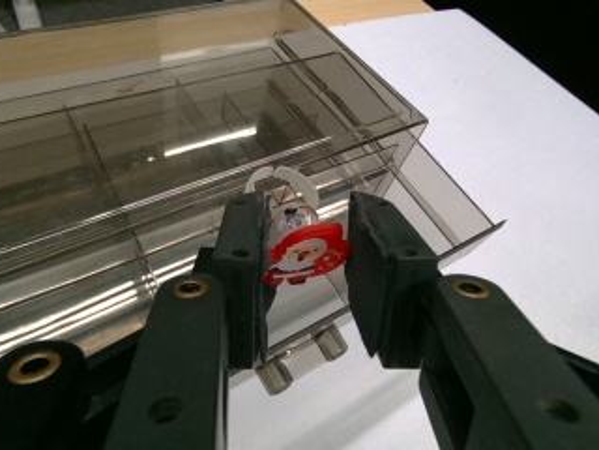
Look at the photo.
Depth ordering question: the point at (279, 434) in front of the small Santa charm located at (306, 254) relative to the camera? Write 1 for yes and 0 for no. 0
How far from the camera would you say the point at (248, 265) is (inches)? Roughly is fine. Around 3 inches.
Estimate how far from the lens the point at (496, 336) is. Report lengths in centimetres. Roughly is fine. Around 6 centimetres.
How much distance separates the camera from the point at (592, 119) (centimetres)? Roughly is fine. Around 45 centimetres.
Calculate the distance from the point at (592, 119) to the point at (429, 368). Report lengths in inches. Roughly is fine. Around 19 inches.
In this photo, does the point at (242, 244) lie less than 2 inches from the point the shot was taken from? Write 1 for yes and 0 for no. 0
